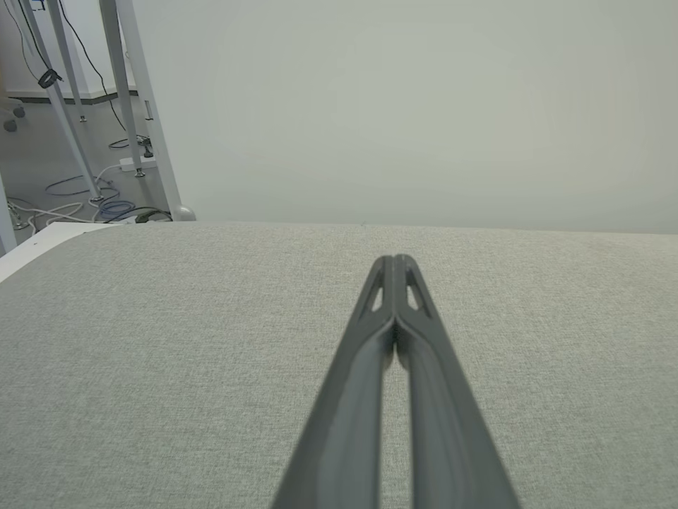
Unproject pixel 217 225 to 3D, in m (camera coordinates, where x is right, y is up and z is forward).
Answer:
(-0.160, 0.041, 0.485)

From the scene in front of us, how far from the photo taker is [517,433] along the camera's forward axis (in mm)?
219

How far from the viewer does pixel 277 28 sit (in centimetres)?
54.7

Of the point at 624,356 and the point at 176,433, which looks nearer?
the point at 176,433

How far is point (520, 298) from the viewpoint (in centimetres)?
32.5

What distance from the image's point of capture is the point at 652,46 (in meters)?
0.468

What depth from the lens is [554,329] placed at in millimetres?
290

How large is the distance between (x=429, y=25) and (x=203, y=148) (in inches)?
18.23

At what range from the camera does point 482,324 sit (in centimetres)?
29.7

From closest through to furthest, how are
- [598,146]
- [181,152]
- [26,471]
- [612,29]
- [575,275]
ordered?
[26,471] < [575,275] < [612,29] < [598,146] < [181,152]

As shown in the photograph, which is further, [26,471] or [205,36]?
[205,36]

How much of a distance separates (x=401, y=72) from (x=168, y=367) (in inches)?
20.85

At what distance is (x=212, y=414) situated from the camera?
24.6cm

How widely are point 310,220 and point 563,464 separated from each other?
617 millimetres

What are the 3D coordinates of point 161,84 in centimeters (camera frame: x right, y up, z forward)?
(-31.1, 30.0, 63.0)

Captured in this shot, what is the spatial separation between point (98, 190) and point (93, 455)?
1.442 meters

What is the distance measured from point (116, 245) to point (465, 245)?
0.425 m

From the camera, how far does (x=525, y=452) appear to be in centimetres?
21.0

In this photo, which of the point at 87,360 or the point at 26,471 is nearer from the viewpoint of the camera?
the point at 26,471

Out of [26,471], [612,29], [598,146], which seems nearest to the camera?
[26,471]

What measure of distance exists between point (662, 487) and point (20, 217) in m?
1.718

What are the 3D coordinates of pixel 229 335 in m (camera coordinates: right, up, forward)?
(-0.089, -0.067, 0.303)

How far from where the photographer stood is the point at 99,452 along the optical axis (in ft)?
0.755
